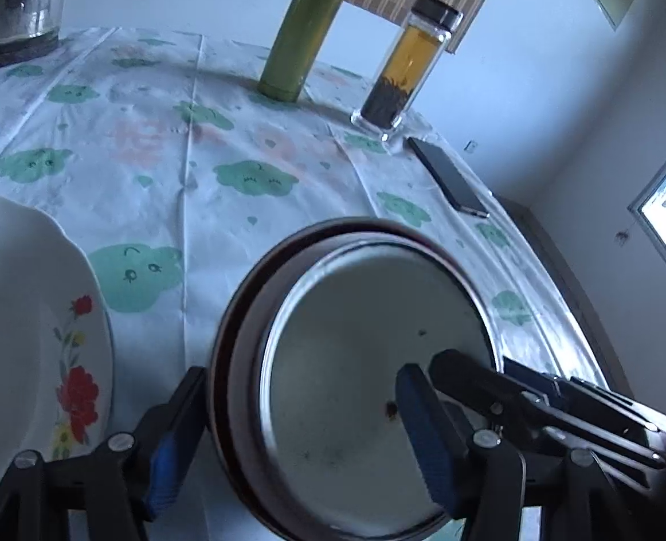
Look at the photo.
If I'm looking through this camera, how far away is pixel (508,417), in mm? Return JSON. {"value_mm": 108}
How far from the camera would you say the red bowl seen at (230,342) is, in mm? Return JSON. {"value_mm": 99}
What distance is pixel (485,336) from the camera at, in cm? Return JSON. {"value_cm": 14.6}
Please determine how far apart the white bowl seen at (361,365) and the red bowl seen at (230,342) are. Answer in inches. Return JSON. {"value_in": 2.7}
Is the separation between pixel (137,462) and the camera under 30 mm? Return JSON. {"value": false}
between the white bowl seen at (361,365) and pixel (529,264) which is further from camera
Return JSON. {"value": "pixel (529,264)"}
